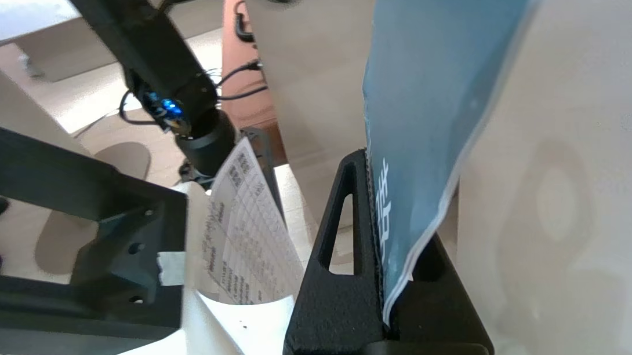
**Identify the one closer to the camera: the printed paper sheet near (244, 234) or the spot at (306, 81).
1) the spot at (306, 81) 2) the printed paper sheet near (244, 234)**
2)

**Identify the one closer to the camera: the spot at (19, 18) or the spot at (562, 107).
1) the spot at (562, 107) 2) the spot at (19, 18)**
1)

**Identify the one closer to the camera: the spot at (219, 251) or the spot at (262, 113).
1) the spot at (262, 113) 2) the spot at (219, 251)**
2)

